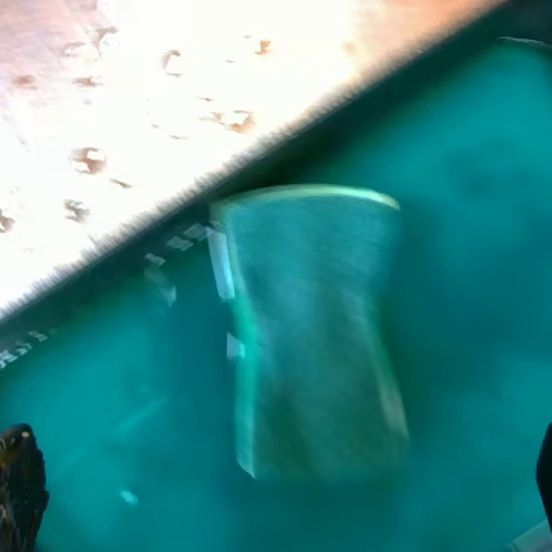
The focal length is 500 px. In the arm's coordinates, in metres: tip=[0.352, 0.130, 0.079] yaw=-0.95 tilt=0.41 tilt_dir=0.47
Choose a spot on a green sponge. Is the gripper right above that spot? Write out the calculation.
Green sponge: at (310, 232)
Spot straight below the gripper: (275, 364)
Gap right in the image: about 0.010 m
Gap up in the image: about 0.045 m
Image right, in the arm's axes = (cos(yaw), sin(yaw)) = (cos(-0.95), sin(-0.95)) = (0.582, -0.813)
Image up, in the arm's axes = (-sin(yaw), cos(yaw)) = (0.813, 0.582)
Move = gap right * image right + gap up * image up = 0.010 * (0.582, -0.813) + 0.045 * (0.813, 0.582) = (0.042, 0.018) m
New position = tip + move = (0.352, 0.130) + (0.042, 0.018) = (0.394, 0.148) m
Length of the move = sqrt(0.042^2 + 0.018^2) = 0.046 m
Lined up (within 0.02 m)? 0.046 >= 0.02, so no
